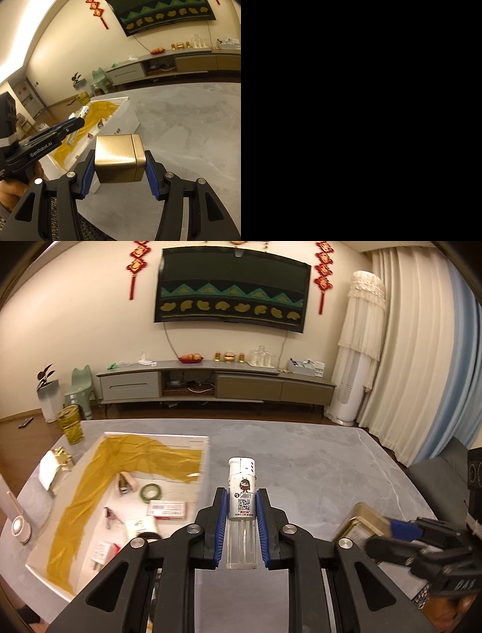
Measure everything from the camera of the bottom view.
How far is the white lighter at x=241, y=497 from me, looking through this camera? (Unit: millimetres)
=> 118 mm.
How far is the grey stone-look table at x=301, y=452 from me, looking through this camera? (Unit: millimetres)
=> 529 mm.
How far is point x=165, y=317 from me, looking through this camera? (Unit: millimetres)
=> 1256 mm.
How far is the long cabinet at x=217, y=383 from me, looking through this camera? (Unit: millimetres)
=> 1466 mm.
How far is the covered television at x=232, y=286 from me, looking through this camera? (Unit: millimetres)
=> 1175 mm.
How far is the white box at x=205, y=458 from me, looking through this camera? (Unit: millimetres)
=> 282 mm.
